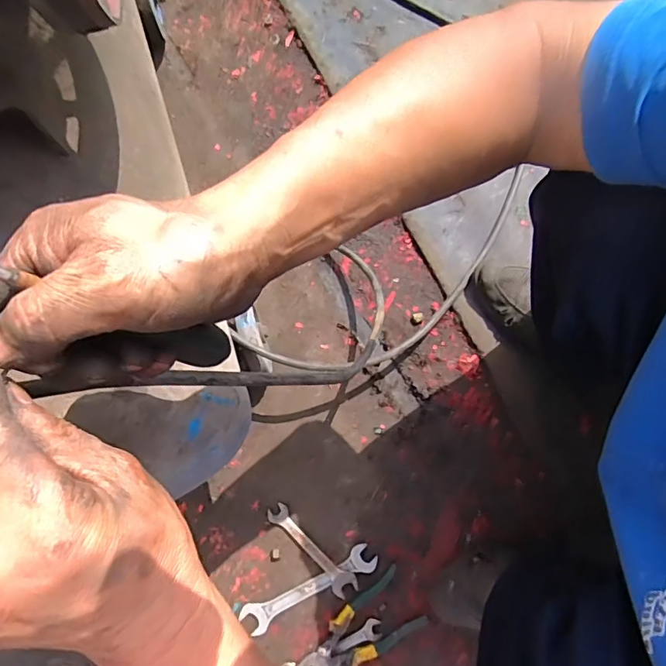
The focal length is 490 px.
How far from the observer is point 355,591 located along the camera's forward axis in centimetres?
65.0

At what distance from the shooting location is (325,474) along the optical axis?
2.291ft

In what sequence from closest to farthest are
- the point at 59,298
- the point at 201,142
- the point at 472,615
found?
the point at 59,298, the point at 472,615, the point at 201,142

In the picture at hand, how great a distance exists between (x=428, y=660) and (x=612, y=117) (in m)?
0.66

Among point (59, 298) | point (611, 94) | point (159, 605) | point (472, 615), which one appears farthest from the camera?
point (472, 615)

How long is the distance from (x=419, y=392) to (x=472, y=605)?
283 millimetres

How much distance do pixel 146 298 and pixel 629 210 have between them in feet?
0.94

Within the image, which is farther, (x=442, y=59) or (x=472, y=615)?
(x=472, y=615)

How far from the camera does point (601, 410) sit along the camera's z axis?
27.10 inches

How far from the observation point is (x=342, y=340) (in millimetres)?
743

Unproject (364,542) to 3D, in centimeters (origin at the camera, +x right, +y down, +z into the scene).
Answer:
(4.3, 28.7, 66.9)

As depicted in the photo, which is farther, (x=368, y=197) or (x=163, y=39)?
(x=163, y=39)

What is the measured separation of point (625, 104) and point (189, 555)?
0.30 metres

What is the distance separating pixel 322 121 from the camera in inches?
9.82

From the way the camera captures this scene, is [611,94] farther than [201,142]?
No

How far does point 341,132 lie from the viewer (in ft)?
0.81

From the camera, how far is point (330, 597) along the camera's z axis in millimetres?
664

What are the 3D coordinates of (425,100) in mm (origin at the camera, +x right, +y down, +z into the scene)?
(51, -128, 270)

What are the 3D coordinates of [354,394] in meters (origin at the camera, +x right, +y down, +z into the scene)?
(0.032, 0.091, 0.723)

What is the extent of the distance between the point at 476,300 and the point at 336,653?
51.9cm

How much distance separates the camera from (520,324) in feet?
2.26

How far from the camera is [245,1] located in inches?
36.21

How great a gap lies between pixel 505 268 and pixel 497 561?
1.287 ft
